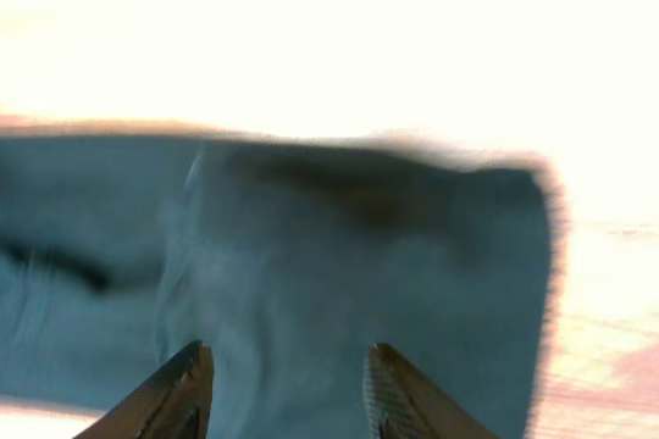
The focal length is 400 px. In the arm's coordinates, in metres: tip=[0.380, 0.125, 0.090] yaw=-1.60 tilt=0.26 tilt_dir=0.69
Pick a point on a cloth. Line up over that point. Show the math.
Cloth: pixel (292, 254)
Spot straight below the gripper: (323, 245)
Error right in the picture ≈ -0.015 m
Error up in the picture ≈ -0.005 m
Picture right, in the arm's axes = (cos(yaw), sin(yaw)) = (cos(-1.60), sin(-1.60)) = (-0.029, -1.000)
Picture up, in the arm's axes = (-sin(yaw), cos(yaw)) = (1.000, -0.029)
Move = error right × picture right + error up × picture up = -0.015 × (-0.029, -1.000) + (-0.005) × (1.000, -0.029) = (-0.005, 0.015) m
Target = tip + move = (0.380, 0.125) + (-0.005, 0.015) = (0.375, 0.140) m
Distance to move = √((-0.005)² + 0.015²) = 0.016 m
Already lined up (within 0.02 m)? 0.016 < 0.02, so yes
